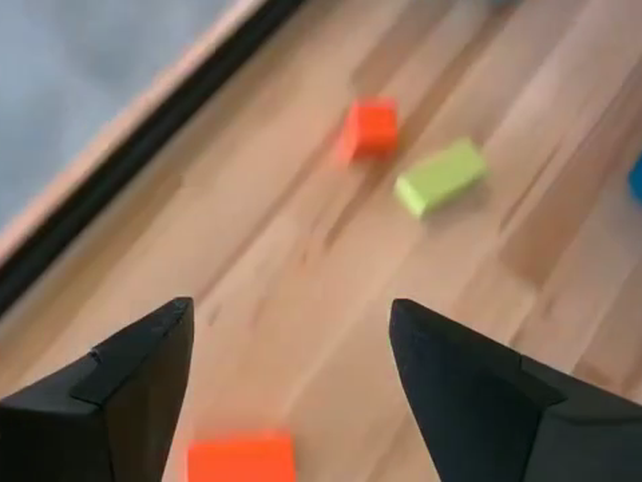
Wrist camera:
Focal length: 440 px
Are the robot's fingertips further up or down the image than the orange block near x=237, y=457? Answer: up
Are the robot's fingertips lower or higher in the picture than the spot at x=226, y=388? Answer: higher
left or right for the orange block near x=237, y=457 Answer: left
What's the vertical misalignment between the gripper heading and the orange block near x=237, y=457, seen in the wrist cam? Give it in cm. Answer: down by 14.3 centimetres
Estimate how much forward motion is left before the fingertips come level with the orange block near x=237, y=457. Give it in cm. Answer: 9.4 centimetres
